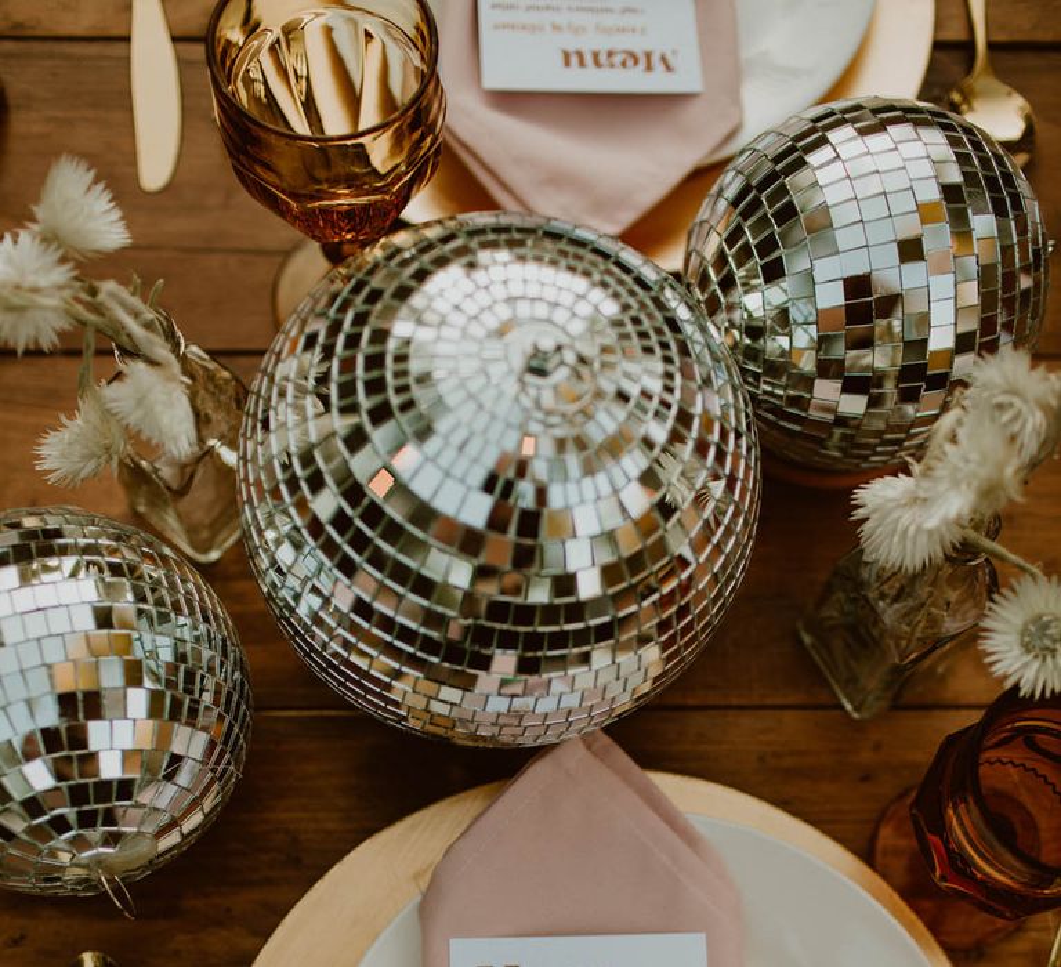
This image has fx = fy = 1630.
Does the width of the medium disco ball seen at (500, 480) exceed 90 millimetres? yes
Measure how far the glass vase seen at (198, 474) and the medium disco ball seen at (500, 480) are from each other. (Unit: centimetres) Estimated: 28.1 centimetres.
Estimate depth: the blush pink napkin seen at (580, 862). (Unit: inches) I'd estimate 29.3 inches.
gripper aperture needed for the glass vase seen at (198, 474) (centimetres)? That'd be about 5.3 centimetres.
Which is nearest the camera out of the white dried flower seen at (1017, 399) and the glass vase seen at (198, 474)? The white dried flower sits closer.
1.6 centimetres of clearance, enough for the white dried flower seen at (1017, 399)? no
